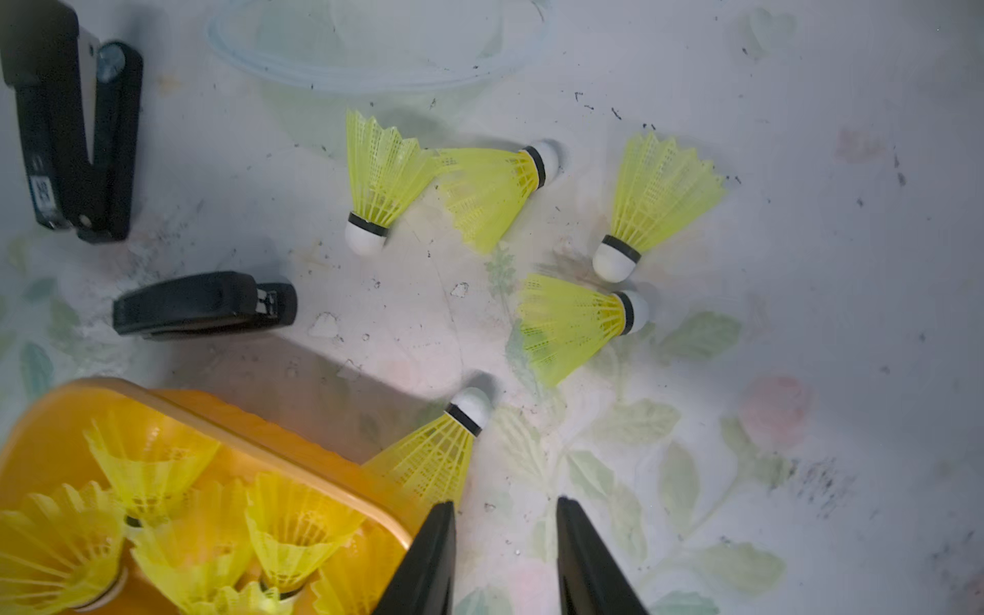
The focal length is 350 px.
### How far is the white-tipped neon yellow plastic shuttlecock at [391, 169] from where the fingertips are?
20.5 cm

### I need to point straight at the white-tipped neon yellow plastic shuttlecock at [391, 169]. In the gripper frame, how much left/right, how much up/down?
7.0 cm left; 6.6 cm up

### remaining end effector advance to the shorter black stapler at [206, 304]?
12.9 cm

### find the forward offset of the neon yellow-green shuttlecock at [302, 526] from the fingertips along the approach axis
5.8 cm

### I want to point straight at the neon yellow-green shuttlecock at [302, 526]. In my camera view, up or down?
down

